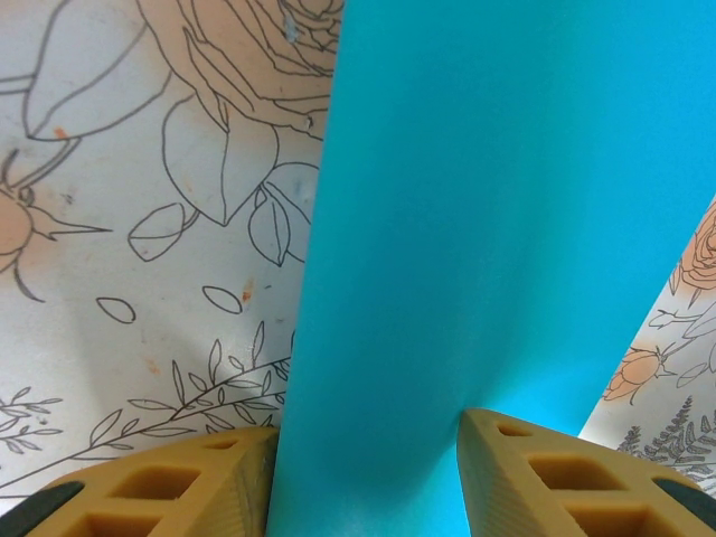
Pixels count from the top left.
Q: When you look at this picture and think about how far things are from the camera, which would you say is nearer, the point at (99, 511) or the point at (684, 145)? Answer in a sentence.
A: It's the point at (99, 511).
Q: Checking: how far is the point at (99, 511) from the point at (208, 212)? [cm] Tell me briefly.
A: About 4.3 cm.
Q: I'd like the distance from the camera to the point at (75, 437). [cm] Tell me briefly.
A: About 7.6 cm from the camera.
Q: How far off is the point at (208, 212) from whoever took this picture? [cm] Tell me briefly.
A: Roughly 6.4 cm.
